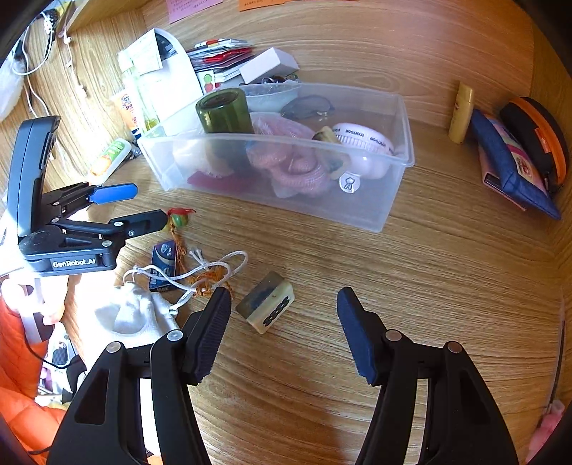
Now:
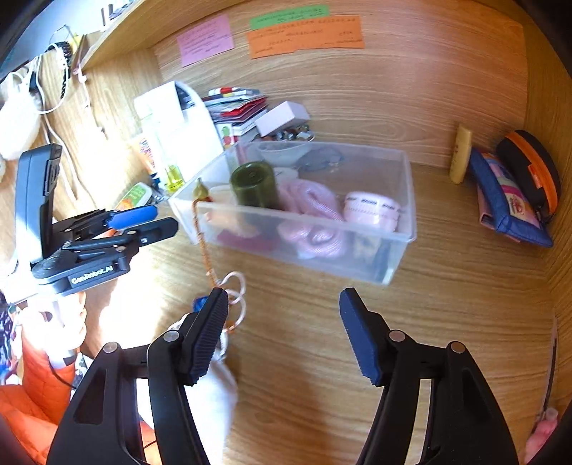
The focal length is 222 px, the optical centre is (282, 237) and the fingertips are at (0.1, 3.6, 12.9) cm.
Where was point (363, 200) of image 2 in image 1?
[348, 130]
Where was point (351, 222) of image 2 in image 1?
[331, 143]
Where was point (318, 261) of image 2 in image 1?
[298, 201]
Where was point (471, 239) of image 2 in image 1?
[474, 197]
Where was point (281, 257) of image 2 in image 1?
[256, 199]
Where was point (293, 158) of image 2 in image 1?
[278, 105]
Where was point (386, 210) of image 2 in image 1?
[375, 146]
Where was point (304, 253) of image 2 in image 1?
[281, 190]
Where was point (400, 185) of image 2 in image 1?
[395, 126]
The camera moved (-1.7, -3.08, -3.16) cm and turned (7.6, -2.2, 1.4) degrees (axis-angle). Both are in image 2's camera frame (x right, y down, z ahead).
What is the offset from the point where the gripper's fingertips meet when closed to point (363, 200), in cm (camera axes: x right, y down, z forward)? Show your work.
Same point in image 1: (348, 130)
Lens distortion: too large to triangulate
Depth by eye ~ 19.9 cm
Right of the camera ~ 7.7 cm
Down from the camera ~ -3.6 cm
Offset = (right, down, depth) - fingertips = (7.7, -3.6, 19.9) - (0.1, 3.6, 12.9) = (7.6, -7.2, 7.0) cm
Would the fingertips close on that exact spot? no
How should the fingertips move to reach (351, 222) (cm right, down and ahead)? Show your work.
Same point in image 1: (331, 143)
Lens distortion: too large to triangulate
Depth by eye ~ 20.5 cm
Right of the camera ~ 6.6 cm
Down from the camera ~ -1.5 cm
Offset = (right, down, depth) - fingertips = (6.6, -1.5, 20.5) - (0.1, 3.6, 12.9) = (6.5, -5.1, 7.6) cm
Would the fingertips close on that exact spot? no
